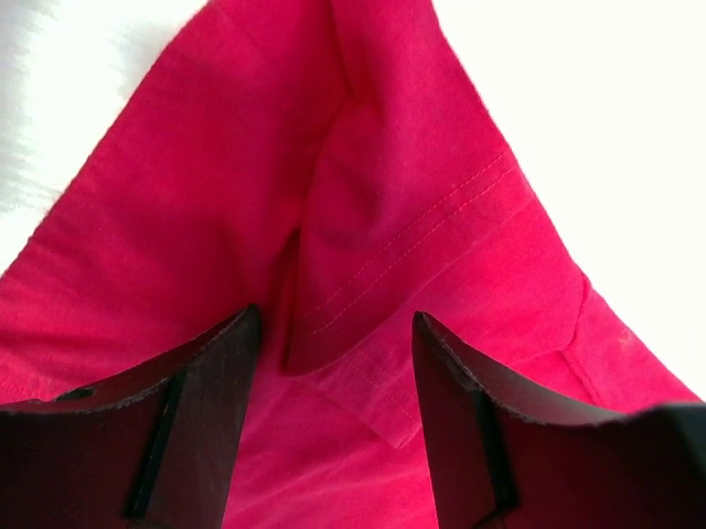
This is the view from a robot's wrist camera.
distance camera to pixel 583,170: 19 cm
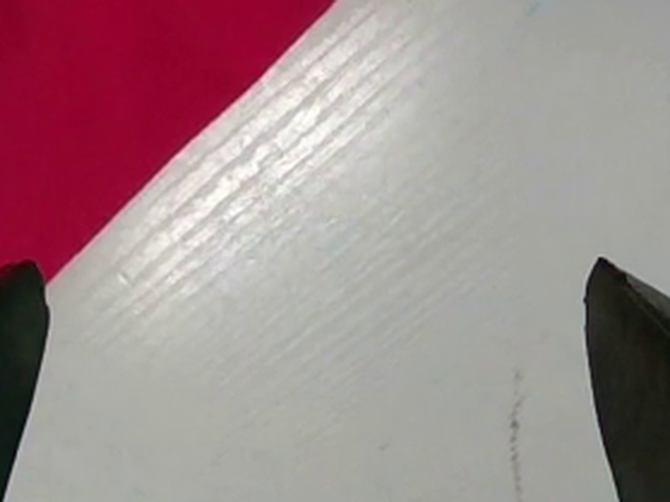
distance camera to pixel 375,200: 27 cm
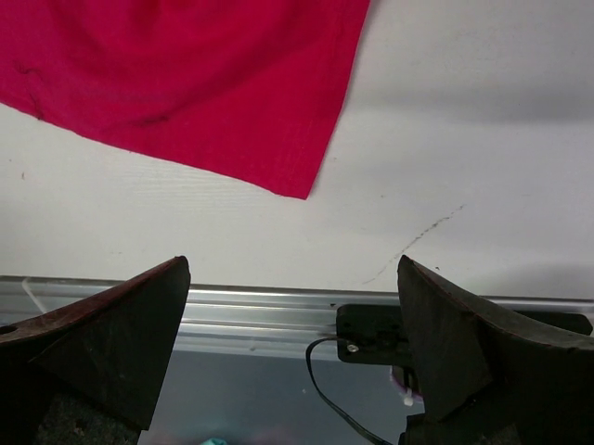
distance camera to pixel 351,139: 23 cm
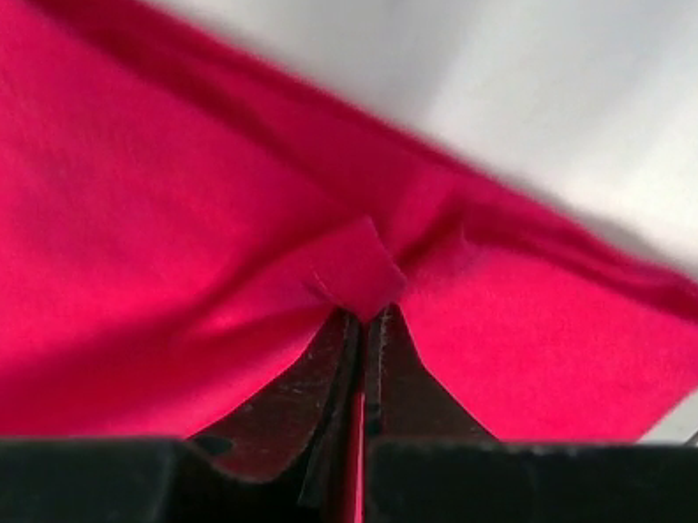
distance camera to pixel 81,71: 12 cm
